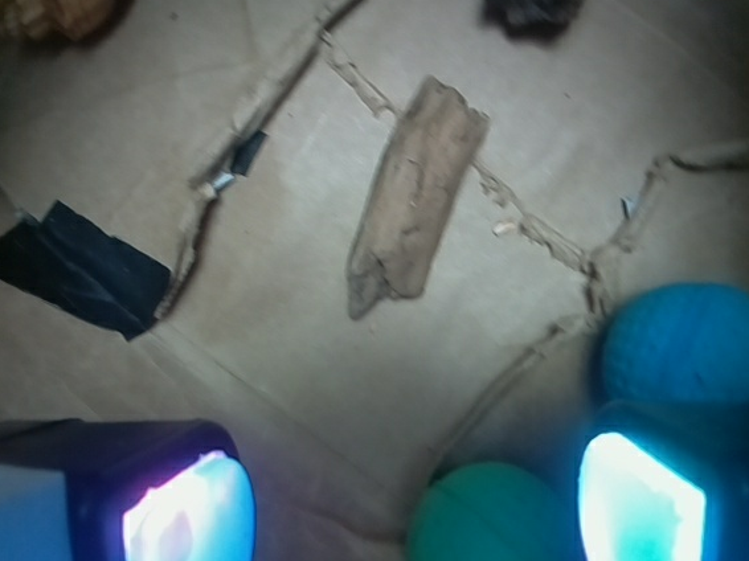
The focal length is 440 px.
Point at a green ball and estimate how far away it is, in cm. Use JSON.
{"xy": [490, 539], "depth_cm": 9.0}
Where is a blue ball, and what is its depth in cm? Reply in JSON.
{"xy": [690, 340], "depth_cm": 9.4}
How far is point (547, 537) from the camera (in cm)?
9.1
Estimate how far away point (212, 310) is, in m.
0.130
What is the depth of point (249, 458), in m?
0.131
